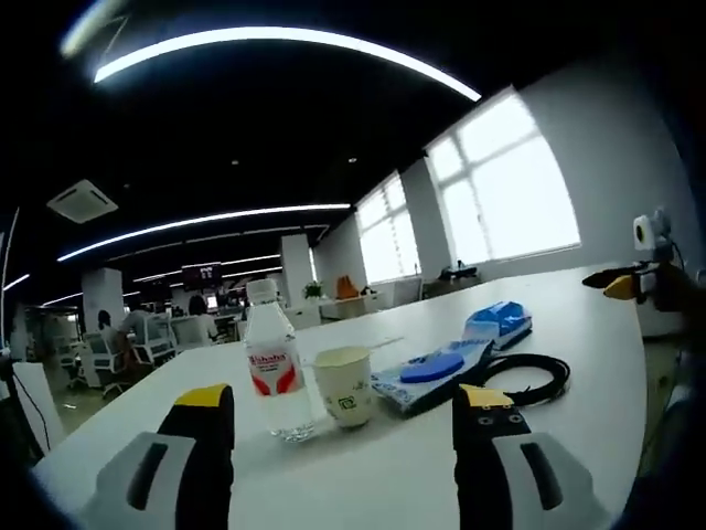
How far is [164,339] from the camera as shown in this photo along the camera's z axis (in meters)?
2.19

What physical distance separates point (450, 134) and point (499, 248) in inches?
65.83

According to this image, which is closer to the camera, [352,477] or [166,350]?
[352,477]

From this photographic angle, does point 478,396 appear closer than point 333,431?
Yes

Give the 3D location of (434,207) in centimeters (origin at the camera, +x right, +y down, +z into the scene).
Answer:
(123.2, -105.8, 306.7)

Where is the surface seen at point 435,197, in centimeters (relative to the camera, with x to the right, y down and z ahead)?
(124.1, -119.3, 301.1)

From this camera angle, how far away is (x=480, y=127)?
6.611 ft

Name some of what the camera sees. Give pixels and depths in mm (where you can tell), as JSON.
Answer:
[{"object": "paper cup", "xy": [344, 385], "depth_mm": 224}, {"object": "clear water bottle", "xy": [271, 362]}, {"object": "smaller blue packet", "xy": [498, 322], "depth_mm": 348}, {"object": "coiled black cable", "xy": [531, 375]}, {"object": "flat clear packet", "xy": [410, 395]}]

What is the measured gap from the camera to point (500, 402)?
0.07 metres

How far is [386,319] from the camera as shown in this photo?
0.96 meters

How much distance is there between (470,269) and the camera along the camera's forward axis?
7.480 ft

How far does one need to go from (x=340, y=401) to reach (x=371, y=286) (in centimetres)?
475.6

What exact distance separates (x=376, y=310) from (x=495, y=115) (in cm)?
323.3

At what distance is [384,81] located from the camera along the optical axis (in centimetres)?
170.5

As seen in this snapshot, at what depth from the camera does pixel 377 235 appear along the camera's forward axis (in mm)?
4724

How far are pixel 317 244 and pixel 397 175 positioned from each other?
3.06 meters

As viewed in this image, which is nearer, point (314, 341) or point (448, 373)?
point (448, 373)

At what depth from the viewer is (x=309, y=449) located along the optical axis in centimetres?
19.4
